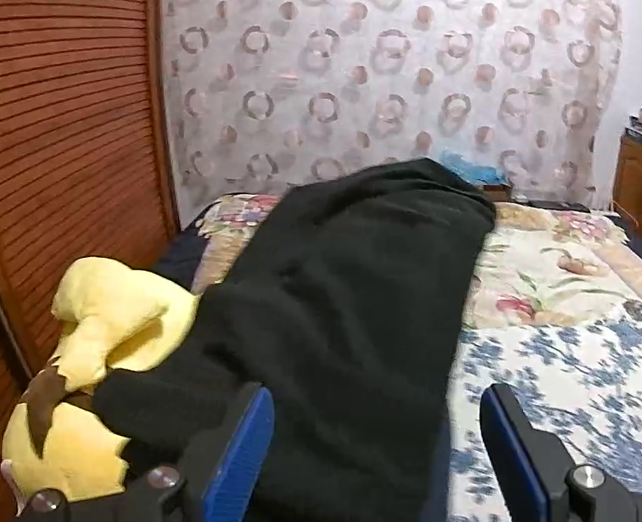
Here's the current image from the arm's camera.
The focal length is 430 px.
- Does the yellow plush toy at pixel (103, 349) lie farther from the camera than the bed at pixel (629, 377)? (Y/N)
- Y
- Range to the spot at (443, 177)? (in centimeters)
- ~30 centimeters
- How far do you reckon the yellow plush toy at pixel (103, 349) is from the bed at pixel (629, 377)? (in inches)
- ~22 inches
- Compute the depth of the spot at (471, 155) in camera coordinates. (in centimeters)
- ~202 centimeters
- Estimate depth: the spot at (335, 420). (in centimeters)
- ~19 centimeters
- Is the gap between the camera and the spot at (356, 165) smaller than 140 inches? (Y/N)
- Y
